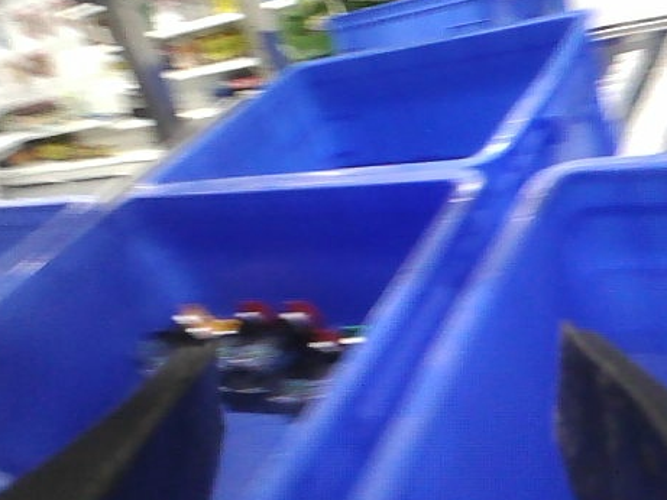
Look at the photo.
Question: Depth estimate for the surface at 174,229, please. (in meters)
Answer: approximately 0.746 meters

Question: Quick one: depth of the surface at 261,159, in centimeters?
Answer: approximately 90.2 centimeters

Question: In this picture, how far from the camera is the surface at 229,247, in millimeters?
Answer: approximately 713 millimeters

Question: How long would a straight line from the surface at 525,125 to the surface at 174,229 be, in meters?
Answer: approximately 0.382 meters

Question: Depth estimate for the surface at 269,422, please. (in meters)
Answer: approximately 0.617 meters

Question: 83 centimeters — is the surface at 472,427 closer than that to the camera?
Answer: yes

